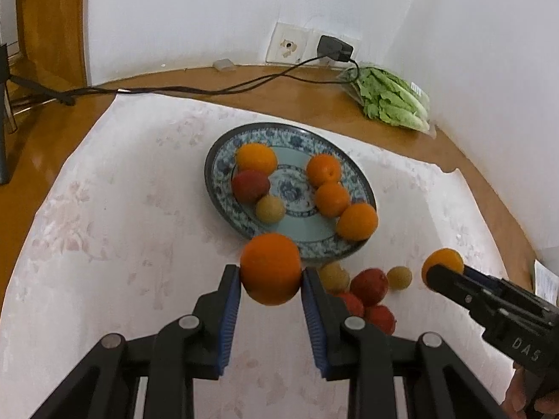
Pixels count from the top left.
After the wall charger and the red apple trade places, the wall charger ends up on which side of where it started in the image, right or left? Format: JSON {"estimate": "left"}
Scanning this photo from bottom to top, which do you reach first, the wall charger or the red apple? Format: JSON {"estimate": "the red apple"}
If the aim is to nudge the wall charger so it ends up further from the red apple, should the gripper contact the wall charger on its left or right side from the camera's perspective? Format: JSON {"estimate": "left"}
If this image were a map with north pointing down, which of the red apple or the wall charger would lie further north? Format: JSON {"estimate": "the red apple"}
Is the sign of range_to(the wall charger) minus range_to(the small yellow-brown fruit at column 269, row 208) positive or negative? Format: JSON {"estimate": "positive"}
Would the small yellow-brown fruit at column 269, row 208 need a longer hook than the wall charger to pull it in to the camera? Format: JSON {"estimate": "no"}
